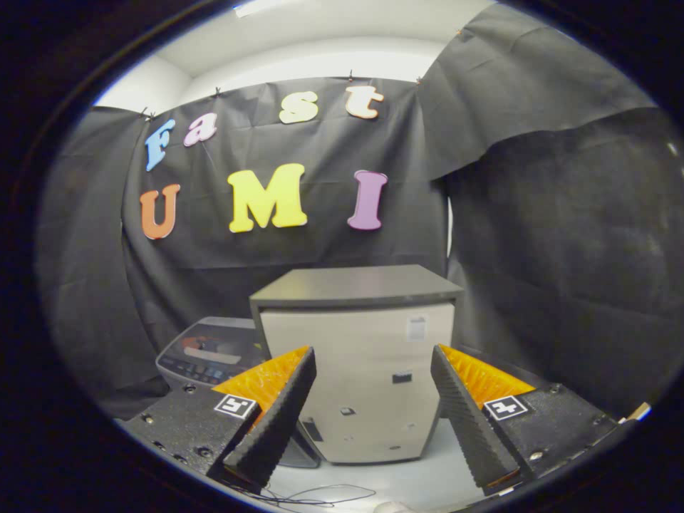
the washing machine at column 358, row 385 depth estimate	39 centimeters
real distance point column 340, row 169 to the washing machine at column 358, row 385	93 centimeters
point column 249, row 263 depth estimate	99 centimeters
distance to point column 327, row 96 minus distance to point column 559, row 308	53 centimeters
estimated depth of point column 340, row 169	95 centimeters
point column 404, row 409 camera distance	41 centimeters
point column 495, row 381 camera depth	8 centimeters
